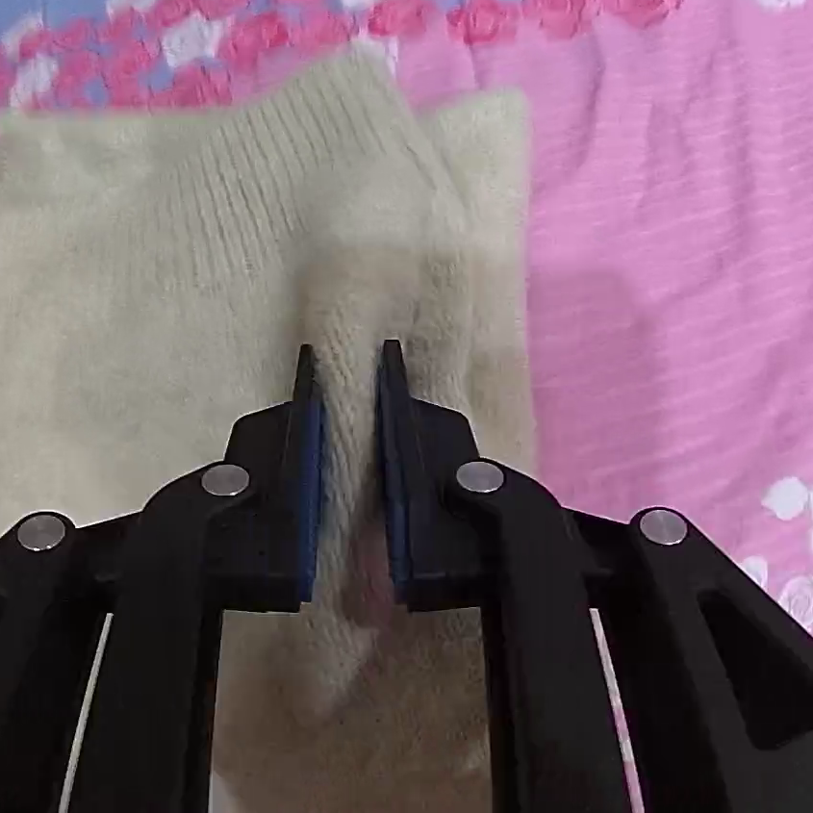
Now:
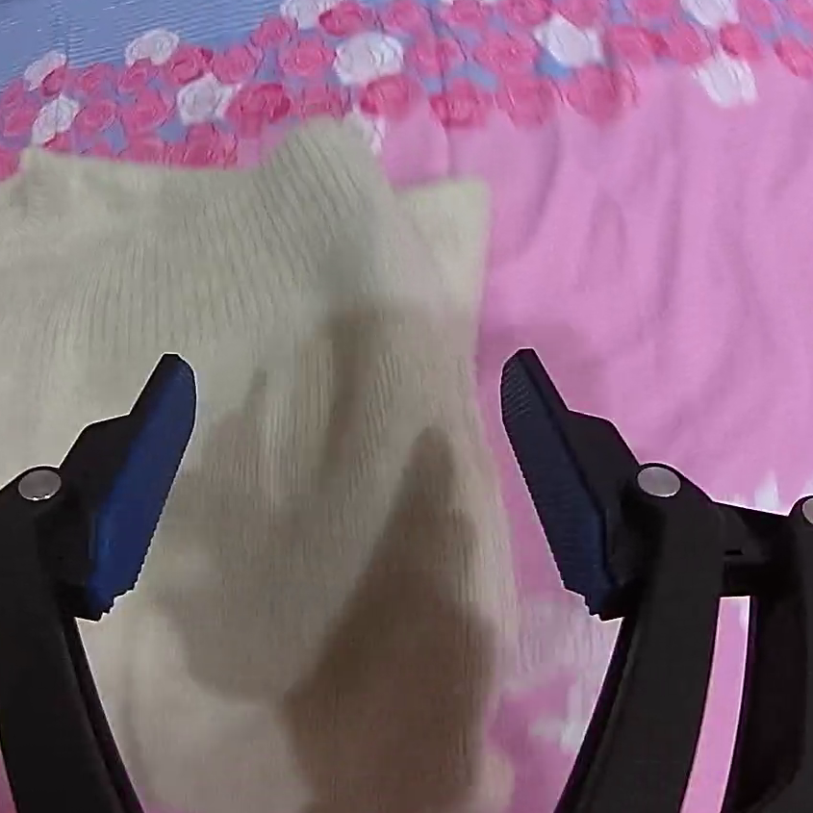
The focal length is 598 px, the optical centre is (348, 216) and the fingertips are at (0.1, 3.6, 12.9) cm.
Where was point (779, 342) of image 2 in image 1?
out of view
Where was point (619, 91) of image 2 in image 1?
out of view
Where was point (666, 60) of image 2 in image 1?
out of view
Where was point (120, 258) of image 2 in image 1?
[98, 218]
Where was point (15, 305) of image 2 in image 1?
out of view
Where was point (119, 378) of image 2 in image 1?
[99, 346]
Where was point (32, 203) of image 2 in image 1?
[6, 170]
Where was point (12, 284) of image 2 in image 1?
out of view
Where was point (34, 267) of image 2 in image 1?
[10, 237]
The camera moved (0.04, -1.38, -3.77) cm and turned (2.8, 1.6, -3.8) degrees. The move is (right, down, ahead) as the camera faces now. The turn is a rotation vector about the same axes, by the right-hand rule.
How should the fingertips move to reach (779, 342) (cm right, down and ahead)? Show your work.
In image 1: out of view, so can't triangulate
Depth ≈ 17.3 cm
Right of the camera ≈ 15.8 cm
Down from the camera ≈ 4.6 cm
Offset = (right, down, depth) - fingertips = (15.8, 4.6, 17.3) - (0.1, 3.6, 12.9) = (15.7, 1.0, 4.4) cm
Would the fingertips close on that exact spot? no
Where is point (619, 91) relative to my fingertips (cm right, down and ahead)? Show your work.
In image 1: out of view, so can't triangulate
Depth ≈ 25.2 cm
Right of the camera ≈ 12.5 cm
Down from the camera ≈ -5.8 cm
Offset = (right, down, depth) - fingertips = (12.5, -5.8, 25.2) - (0.1, 3.6, 12.9) = (12.4, -9.4, 12.3) cm
Would the fingertips close on that exact spot? no
